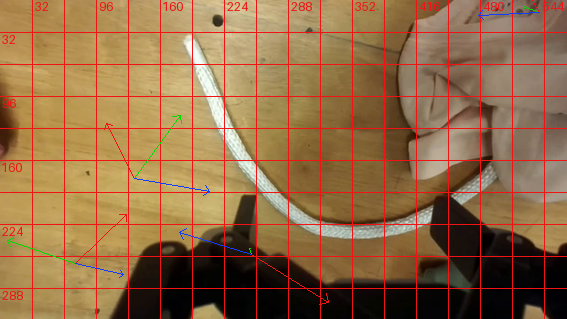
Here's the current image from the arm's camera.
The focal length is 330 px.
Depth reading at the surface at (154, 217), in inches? 12.5 inches
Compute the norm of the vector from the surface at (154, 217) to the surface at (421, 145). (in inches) 10.1 inches
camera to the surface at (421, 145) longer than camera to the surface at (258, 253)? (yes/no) yes
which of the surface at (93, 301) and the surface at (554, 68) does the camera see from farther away the surface at (93, 301)
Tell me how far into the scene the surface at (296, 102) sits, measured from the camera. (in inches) 11.7 inches
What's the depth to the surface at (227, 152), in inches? 12.0 inches
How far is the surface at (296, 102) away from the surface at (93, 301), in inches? 11.3 inches
